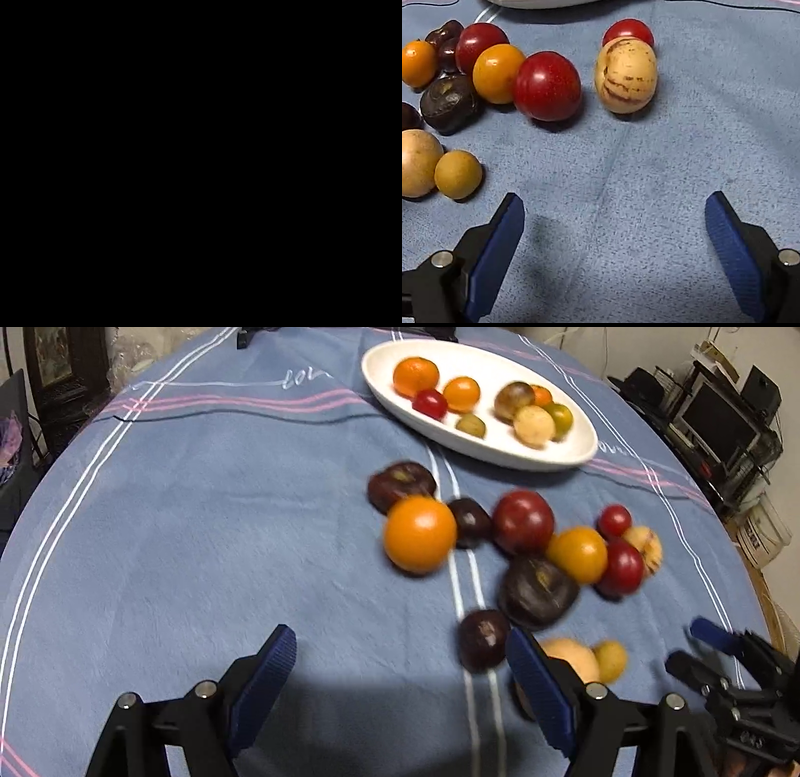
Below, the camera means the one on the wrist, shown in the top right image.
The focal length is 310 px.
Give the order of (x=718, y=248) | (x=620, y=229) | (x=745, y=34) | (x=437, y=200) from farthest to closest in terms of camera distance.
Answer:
(x=745, y=34) → (x=437, y=200) → (x=620, y=229) → (x=718, y=248)

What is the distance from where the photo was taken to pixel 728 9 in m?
0.201

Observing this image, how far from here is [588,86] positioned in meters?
0.186

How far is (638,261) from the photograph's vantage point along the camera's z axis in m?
0.123

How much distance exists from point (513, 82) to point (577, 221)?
0.081 metres

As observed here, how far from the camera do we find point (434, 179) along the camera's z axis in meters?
0.150

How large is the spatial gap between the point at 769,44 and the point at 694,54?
55 millimetres

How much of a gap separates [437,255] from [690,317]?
0.093 metres

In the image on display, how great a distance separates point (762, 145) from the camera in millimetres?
139

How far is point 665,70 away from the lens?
0.179 meters

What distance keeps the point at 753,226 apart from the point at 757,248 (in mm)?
13

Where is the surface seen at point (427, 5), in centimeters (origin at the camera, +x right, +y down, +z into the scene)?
(-23.6, -19.8, 32.1)

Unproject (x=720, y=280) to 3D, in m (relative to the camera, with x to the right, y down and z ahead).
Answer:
(0.047, 0.050, 0.112)

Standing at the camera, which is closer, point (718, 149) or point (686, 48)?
point (718, 149)

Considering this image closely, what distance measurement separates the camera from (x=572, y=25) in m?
0.226

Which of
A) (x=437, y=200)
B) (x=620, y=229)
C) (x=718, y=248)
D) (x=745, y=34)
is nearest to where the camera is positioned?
(x=718, y=248)

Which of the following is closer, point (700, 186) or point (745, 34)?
point (700, 186)

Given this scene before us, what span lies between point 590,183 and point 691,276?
6.4 cm

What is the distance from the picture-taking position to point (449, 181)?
0.144m

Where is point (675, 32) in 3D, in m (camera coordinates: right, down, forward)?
(0.052, -0.090, 0.196)

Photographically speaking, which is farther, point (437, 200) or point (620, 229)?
point (437, 200)

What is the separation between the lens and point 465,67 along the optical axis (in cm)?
19.2

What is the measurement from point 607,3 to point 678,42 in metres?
0.082
